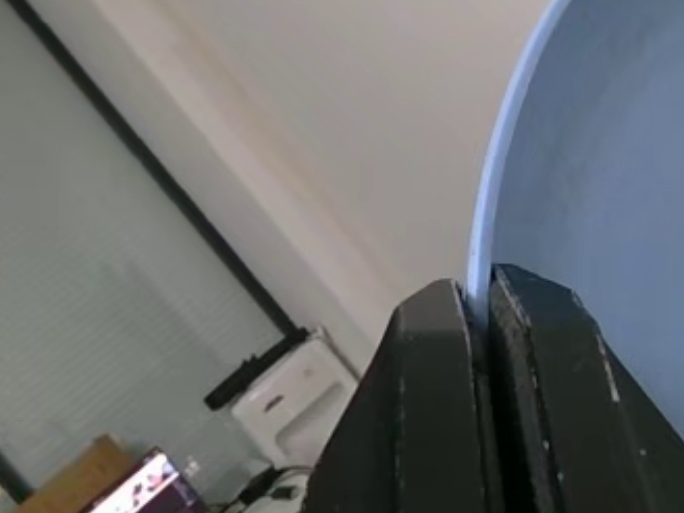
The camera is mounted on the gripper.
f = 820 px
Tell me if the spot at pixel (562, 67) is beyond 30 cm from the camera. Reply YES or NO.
NO.
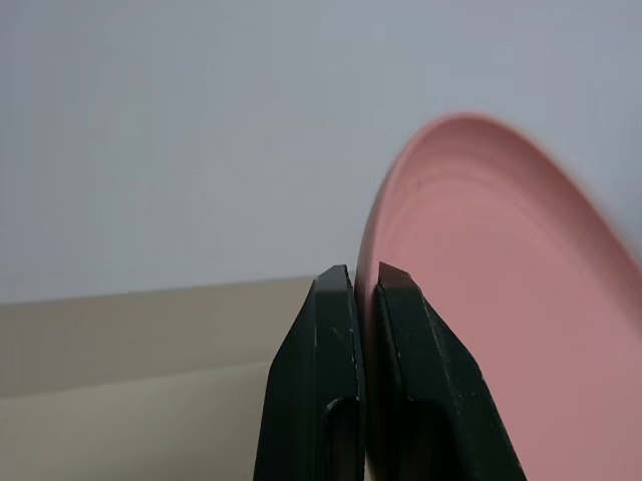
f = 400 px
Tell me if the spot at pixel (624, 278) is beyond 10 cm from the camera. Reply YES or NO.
YES.
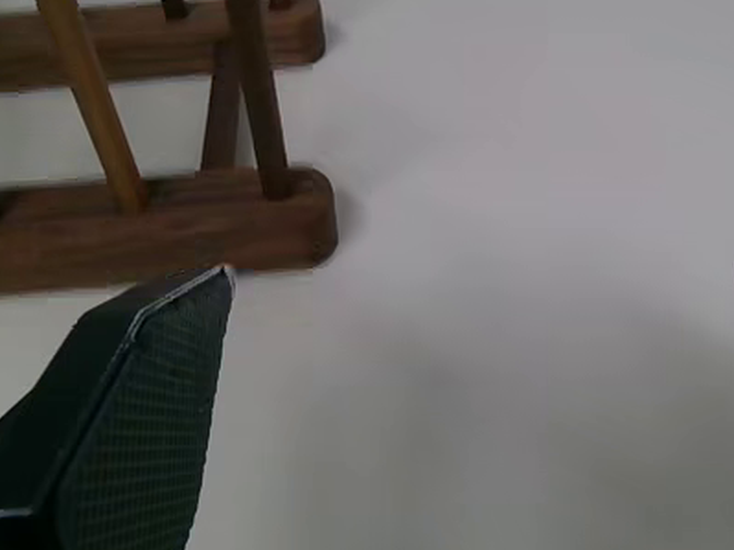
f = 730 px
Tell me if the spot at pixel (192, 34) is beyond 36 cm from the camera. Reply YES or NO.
NO.
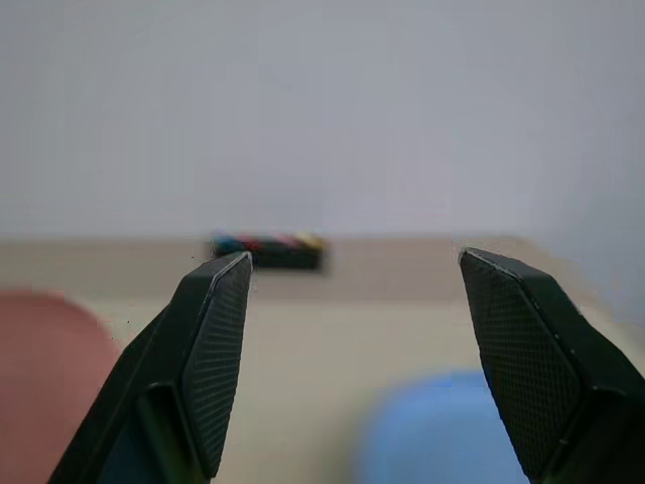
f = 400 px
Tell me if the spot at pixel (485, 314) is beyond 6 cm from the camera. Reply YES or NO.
YES.
